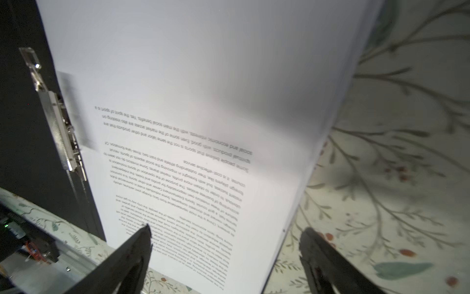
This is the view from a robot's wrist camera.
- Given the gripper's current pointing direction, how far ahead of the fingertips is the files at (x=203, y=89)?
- roughly 5.2 cm
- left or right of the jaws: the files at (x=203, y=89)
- left
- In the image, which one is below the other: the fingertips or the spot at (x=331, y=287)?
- the spot at (x=331, y=287)
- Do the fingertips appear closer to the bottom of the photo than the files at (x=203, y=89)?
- yes
